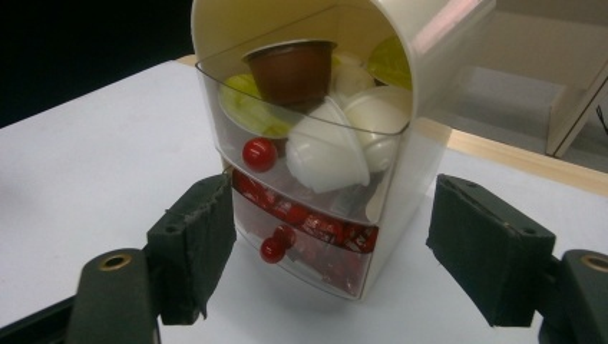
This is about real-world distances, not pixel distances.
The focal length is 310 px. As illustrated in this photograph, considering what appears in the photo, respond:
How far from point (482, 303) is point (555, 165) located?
0.41m

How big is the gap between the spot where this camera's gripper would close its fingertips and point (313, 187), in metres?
0.05

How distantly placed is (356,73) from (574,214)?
28.5 cm

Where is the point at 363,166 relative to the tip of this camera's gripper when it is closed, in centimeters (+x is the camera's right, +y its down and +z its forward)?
(2.0, -0.9, 3.6)

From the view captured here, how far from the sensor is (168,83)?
0.50 m

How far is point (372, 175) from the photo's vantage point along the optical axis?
0.15m

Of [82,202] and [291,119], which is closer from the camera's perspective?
[291,119]

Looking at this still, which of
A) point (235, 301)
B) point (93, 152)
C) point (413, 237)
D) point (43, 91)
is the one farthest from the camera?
point (43, 91)

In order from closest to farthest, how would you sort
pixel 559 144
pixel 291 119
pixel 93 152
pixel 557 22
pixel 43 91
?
pixel 291 119 → pixel 93 152 → pixel 43 91 → pixel 557 22 → pixel 559 144

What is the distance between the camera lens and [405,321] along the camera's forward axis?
0.749 ft

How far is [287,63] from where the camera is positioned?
154mm

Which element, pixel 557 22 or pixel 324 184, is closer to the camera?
pixel 324 184

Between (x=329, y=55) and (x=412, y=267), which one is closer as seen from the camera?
(x=329, y=55)

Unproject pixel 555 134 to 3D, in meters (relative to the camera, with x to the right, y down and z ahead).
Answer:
(1.164, -0.174, 1.427)

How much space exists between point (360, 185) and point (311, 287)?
5.04 inches

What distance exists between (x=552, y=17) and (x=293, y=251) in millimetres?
1515

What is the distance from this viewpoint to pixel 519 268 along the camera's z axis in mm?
67

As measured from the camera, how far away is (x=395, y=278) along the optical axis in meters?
0.25

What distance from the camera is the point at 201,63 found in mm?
174

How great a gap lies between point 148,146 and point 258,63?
0.916 feet

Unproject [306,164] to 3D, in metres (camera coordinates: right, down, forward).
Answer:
(0.001, -0.004, 0.162)

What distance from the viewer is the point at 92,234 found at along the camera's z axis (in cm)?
28.5

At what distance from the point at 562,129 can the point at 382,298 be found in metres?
1.60

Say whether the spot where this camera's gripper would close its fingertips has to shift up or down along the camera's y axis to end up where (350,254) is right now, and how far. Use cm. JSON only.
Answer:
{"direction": "down", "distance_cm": 4.3}

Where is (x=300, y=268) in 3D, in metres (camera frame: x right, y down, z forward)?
(-0.002, 0.071, 0.226)

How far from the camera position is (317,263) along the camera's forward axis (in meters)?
0.21

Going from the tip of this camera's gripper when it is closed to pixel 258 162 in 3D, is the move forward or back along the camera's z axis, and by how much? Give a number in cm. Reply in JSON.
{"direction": "forward", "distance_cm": 3.6}
